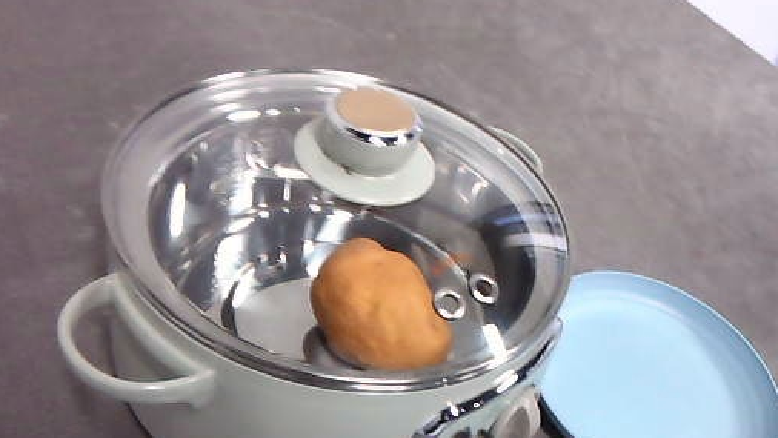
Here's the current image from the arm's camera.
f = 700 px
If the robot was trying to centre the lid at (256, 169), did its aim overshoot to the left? no
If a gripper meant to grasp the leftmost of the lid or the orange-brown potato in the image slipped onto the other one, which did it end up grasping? the orange-brown potato
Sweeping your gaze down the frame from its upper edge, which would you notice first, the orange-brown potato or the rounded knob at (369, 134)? the rounded knob
